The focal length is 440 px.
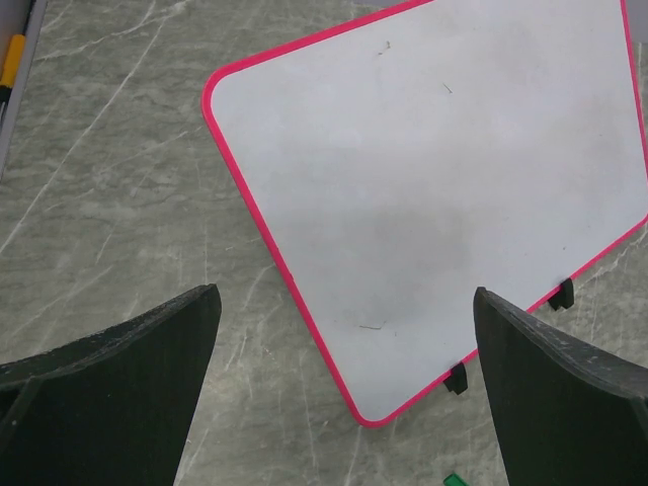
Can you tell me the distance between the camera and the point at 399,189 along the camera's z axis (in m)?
0.338

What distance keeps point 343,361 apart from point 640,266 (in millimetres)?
388

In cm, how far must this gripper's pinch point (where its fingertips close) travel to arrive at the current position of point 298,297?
17.3

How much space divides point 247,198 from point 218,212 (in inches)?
6.31

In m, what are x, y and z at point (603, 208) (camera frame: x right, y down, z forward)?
(0.296, -0.037, 0.435)

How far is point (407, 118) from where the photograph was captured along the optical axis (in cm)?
33.1

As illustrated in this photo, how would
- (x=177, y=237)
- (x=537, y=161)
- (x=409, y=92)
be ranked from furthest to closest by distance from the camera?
(x=177, y=237) > (x=537, y=161) > (x=409, y=92)

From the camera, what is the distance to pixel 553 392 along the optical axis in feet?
0.268

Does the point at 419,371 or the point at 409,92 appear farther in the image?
the point at 419,371

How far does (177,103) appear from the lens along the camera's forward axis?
481mm

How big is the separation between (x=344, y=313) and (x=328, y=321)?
1.4cm

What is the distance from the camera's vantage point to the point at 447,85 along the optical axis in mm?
341

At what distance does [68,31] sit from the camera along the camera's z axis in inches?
19.55

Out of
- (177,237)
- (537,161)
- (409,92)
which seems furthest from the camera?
(177,237)

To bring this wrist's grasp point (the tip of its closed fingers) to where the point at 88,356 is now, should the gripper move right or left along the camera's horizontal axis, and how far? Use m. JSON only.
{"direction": "left", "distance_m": 0.052}

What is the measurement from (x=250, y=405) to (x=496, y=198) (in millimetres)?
283

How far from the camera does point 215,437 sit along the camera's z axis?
14.86 inches

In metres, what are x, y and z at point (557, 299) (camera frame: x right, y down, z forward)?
(0.242, 0.058, 0.432)

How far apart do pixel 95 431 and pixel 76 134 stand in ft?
1.472

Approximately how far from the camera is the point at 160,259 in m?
0.423

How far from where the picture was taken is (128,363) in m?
0.095

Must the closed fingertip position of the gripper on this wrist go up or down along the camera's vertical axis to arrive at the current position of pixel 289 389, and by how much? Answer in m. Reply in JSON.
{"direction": "down", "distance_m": 0.113}

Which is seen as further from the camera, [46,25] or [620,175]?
[46,25]

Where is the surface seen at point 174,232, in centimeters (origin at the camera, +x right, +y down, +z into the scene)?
(-14.2, -1.0, 43.4)

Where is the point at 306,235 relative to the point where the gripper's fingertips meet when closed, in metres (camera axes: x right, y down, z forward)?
(-0.019, -0.024, 0.165)

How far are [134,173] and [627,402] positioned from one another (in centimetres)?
46.3

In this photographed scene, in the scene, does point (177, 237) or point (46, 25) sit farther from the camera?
point (46, 25)
